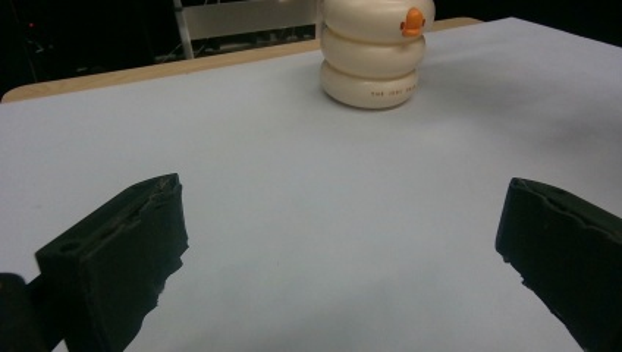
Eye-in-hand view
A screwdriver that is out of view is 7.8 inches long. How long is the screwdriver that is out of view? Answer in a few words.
7.8 inches
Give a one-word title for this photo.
Tabletop
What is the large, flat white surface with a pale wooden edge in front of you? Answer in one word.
Table
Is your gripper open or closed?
The gripper is open, with its two dark fingers spread wide apart.
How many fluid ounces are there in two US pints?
Two US pints equal 32 US fluid ounces.
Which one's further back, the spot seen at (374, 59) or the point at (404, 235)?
The spot seen at (374, 59)
